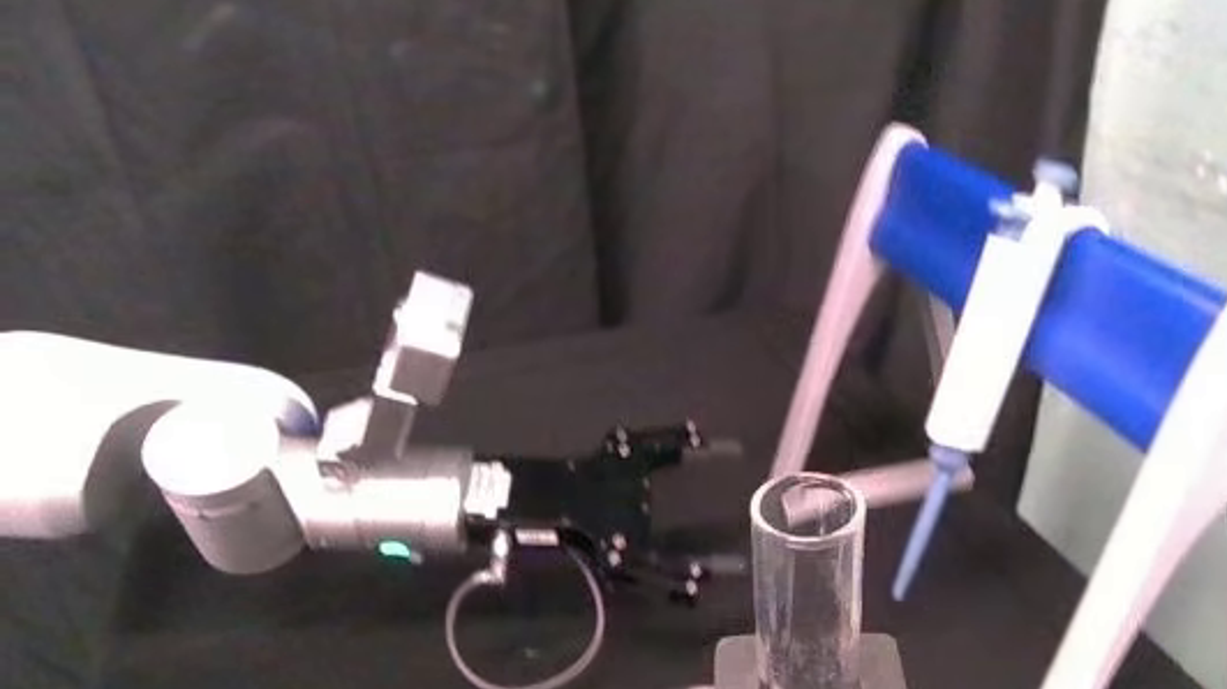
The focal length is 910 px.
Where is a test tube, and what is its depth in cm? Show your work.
Pixel: (809, 516)
Edge pixels: (759, 662), (858, 662)
Size in the image = 858 − 759 = 99 px
Physical size ≈ 1.5 cm
Distance = focal length × physical size ÷ size in the image = 910 × 1.5 ÷ 99 = 13.8 cm
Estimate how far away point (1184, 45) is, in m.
0.789
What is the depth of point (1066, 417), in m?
1.053
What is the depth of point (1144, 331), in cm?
37.1
